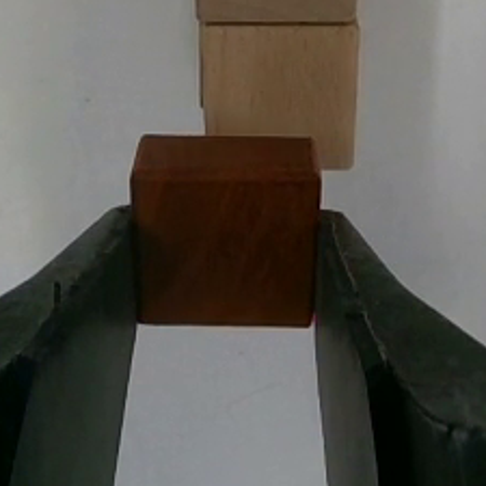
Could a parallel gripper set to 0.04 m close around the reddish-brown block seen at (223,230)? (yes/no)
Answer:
Yes
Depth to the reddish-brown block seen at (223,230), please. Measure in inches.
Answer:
~5.3 in
